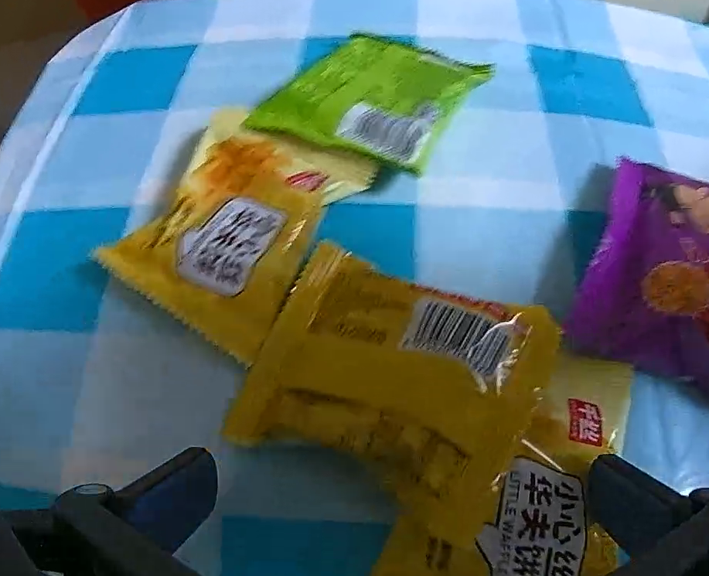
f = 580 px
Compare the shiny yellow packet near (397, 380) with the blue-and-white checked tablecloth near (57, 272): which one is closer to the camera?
the shiny yellow packet

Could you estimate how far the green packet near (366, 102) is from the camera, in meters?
0.215 meters

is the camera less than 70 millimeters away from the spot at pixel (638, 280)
nope

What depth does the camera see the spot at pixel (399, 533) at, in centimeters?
14.4 centimeters

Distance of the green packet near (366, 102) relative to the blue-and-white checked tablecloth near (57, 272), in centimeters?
13.5 centimeters

